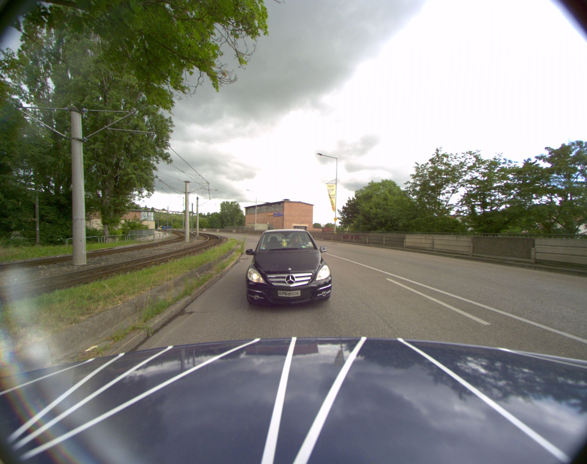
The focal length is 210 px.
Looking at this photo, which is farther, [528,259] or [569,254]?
[528,259]

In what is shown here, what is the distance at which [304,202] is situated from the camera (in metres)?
58.9

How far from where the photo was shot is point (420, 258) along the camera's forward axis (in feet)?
35.2

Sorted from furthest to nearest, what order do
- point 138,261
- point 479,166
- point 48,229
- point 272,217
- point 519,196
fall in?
point 272,217 → point 48,229 → point 479,166 → point 519,196 → point 138,261

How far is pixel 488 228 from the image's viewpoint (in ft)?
49.4

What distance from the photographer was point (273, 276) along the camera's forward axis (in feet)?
12.2

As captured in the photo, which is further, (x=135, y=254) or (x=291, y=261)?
(x=135, y=254)

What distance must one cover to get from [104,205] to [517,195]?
35.3m

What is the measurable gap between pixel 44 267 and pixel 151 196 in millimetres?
19912

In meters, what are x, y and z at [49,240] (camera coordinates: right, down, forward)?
(-23.28, 0.56, 19.55)

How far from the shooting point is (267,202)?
2804 inches

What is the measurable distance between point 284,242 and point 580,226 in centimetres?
1578

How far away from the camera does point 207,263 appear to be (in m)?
8.21

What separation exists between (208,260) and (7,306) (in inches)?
209

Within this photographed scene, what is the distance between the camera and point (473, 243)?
9.31 metres

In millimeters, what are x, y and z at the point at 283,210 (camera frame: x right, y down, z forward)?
(-3007, -6273, 55306)

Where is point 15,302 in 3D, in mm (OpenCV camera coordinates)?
(-6188, 1500, 4567)

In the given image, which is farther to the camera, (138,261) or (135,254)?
(135,254)

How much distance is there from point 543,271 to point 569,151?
11.8m

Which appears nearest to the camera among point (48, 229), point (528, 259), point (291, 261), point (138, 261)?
point (291, 261)

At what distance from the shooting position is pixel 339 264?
942 cm

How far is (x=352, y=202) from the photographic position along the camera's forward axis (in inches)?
1363

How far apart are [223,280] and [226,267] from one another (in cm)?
159
